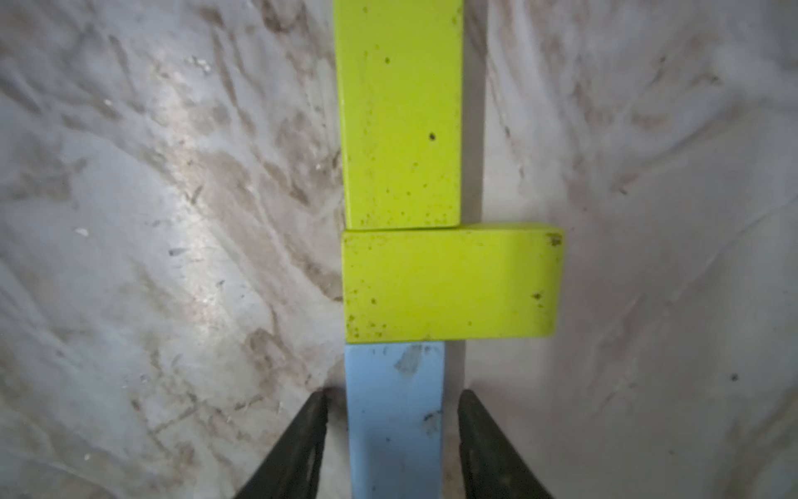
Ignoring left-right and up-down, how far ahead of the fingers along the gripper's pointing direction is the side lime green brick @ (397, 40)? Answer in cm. 1.5
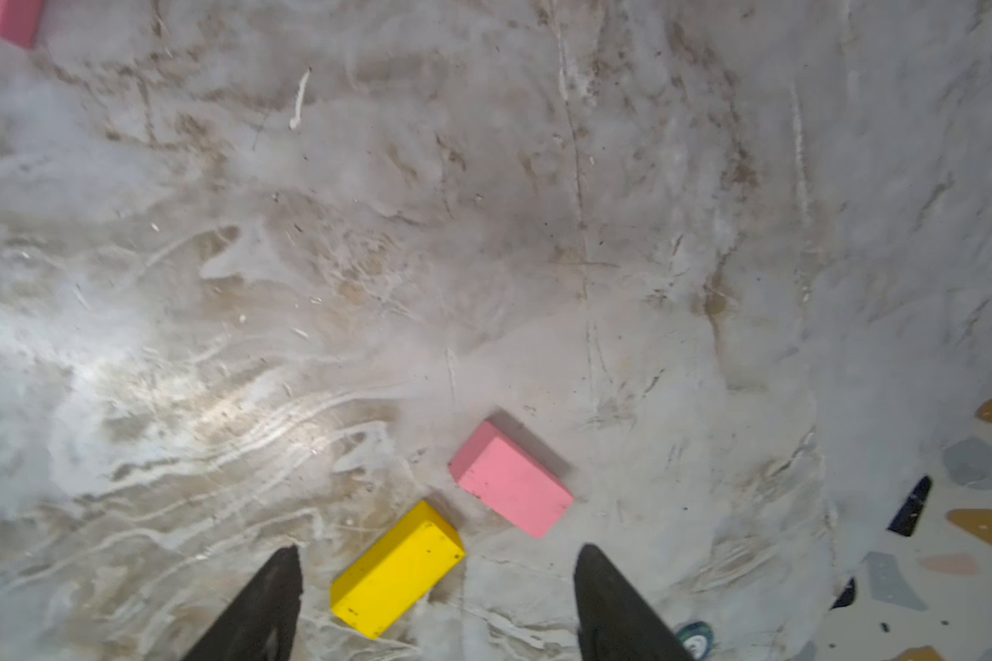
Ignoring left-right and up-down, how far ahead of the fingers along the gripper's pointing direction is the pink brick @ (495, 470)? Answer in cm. 8.5
